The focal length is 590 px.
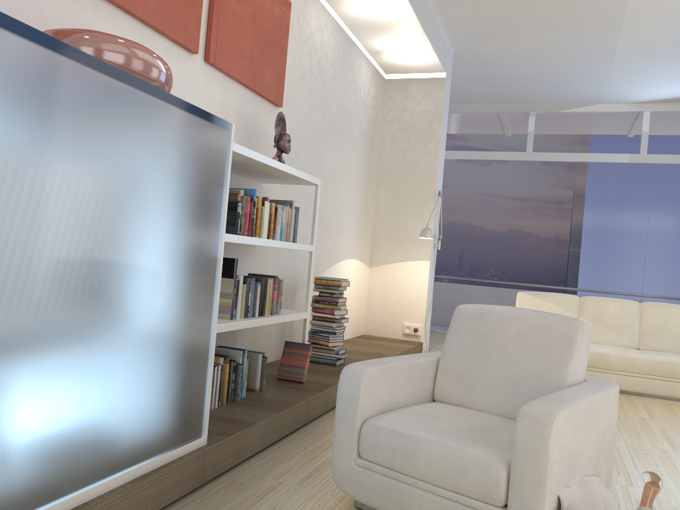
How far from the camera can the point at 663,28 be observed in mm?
5854

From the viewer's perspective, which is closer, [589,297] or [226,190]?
[226,190]

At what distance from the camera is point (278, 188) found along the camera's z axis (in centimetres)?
453

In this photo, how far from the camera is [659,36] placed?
19.8ft

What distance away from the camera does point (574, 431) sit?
2.08 meters

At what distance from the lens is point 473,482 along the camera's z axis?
2.06 m

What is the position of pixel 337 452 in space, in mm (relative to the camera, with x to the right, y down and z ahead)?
(-13, 828, 2469)

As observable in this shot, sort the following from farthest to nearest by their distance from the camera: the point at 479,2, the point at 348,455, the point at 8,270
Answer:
the point at 479,2, the point at 348,455, the point at 8,270

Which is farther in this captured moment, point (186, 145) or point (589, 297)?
point (589, 297)

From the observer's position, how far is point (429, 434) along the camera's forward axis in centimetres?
223

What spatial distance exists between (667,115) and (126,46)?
8.56 meters

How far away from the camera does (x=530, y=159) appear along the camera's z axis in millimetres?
8816

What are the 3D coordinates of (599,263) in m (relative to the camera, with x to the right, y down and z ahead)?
(3.74, 0.12, 8.46)

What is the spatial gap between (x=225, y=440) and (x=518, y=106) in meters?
7.67

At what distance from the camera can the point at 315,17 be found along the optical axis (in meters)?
4.93

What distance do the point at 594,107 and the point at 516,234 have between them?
20.9 ft

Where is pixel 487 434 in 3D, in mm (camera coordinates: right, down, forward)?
(565, 690, 2261)

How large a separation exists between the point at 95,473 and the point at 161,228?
854mm

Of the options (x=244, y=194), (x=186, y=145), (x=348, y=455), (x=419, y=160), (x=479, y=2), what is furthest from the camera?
(x=419, y=160)

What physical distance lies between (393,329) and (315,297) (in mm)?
2222

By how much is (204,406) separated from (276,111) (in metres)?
2.55

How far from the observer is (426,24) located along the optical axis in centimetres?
563

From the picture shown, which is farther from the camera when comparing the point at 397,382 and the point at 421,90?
the point at 421,90
